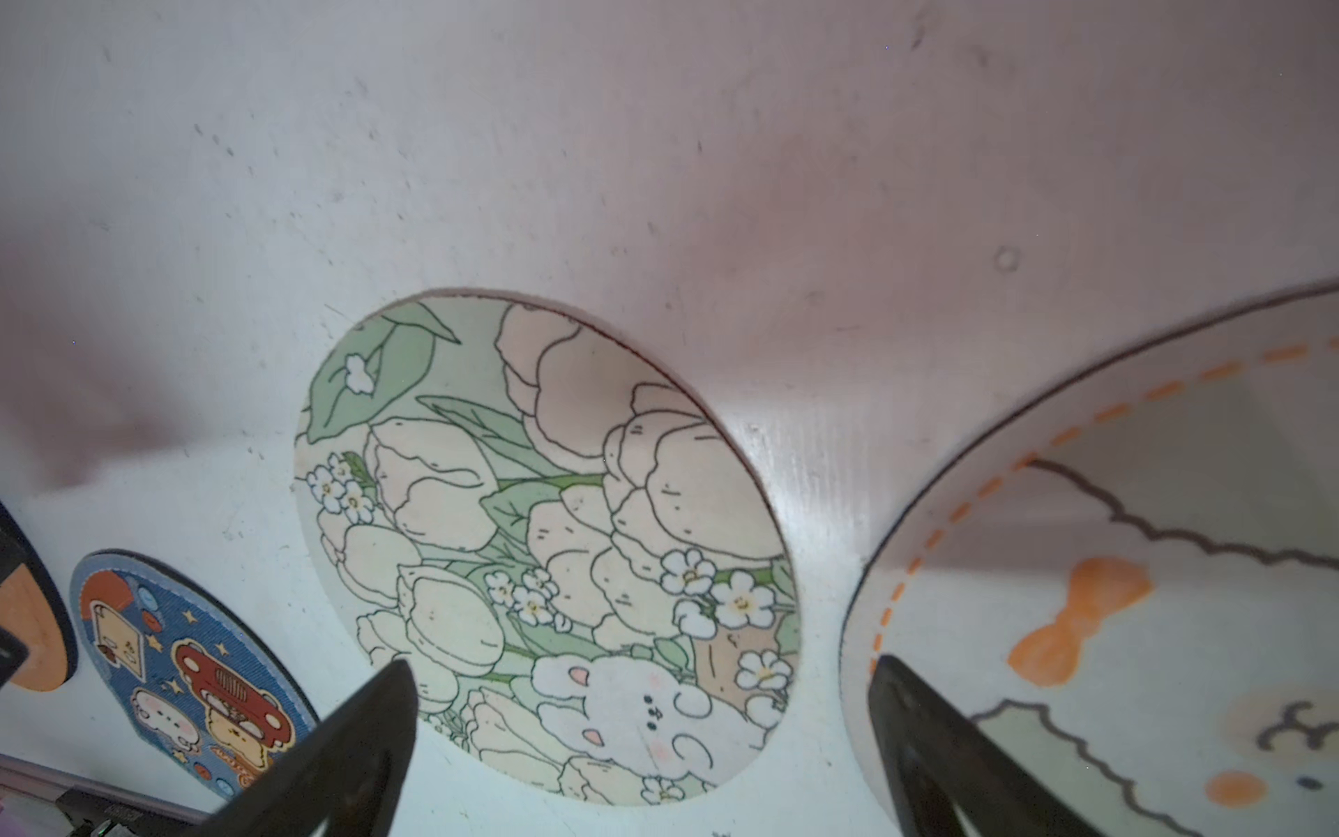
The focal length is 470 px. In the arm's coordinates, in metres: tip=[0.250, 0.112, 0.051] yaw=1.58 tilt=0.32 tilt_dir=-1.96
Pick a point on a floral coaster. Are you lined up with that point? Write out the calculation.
Floral coaster: pixel (542, 543)
Where the gripper would land: (696, 560)
Offset right in the picture ≈ -0.049 m
Offset up in the picture ≈ -0.005 m (measured in the arm's xy plane; from this camera angle, the point appears above the landing spot)
Picture right, in the arm's axes = (cos(yaw), sin(yaw)) = (cos(1.58), sin(1.58)) = (-0.009, 1.000)
Picture up, in the arm's axes = (-sin(yaw), cos(yaw)) = (-1.000, -0.009)
Move = offset right × picture right + offset up × picture up = -0.049 × (-0.009, 1.000) + (-0.005) × (-1.000, -0.009) = (0.005, -0.049) m
Goal = tip + move = (0.250, 0.112) + (0.005, -0.049) = (0.255, 0.063) m
Length of the move = √(0.005² + (-0.049)²) = 0.049 m
Lined up (within 0.02 m)? 0.049 ≥ 0.02, so no
